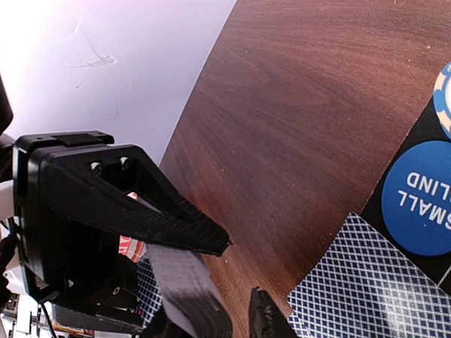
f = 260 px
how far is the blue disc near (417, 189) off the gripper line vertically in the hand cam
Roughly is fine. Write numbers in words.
Up four centimetres.
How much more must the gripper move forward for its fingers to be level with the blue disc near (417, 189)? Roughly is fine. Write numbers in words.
One centimetre.
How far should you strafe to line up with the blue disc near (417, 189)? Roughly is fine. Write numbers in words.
Right eight centimetres.
